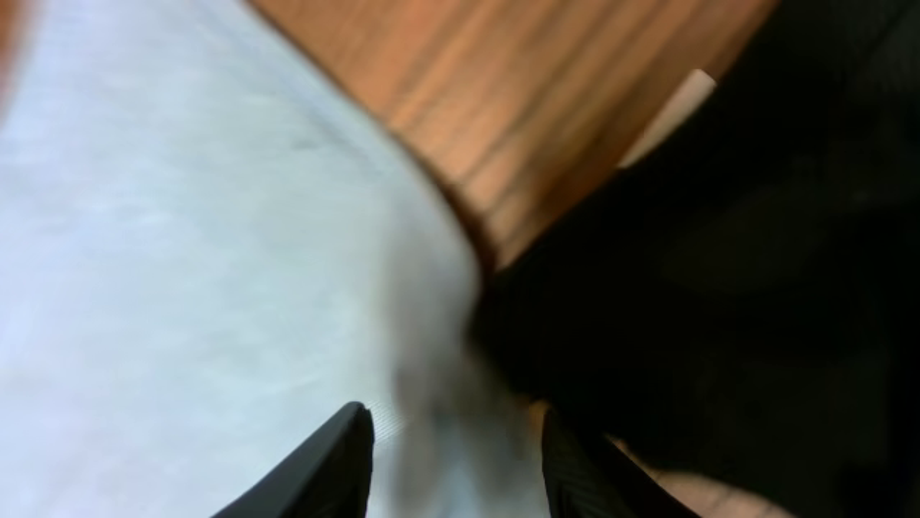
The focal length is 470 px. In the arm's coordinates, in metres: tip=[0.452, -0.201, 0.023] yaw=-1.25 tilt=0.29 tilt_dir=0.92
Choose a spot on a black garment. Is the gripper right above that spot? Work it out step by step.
Black garment: pixel (700, 315)
Going straight down, the gripper lands at: (471, 376)
Error right in the picture ≈ 0.051 m
Error up in the picture ≈ 0.020 m
Picture right, in the arm's axes = (cos(yaw), sin(yaw)) = (cos(-1.25), sin(-1.25)) = (0.315, -0.949)
Picture up, in the arm's axes = (-sin(yaw), cos(yaw)) = (0.949, 0.315)
Move = error right * picture right + error up * picture up = 0.051 * (0.315, -0.949) + 0.020 * (0.949, 0.315) = (0.035, -0.042) m
Target = tip + move = (0.452, -0.201) + (0.035, -0.042) = (0.487, -0.243) m
Distance to move = sqrt(0.035^2 + (-0.042)^2) = 0.055 m
Lined up (within 0.02 m)? 0.055 >= 0.02, so no
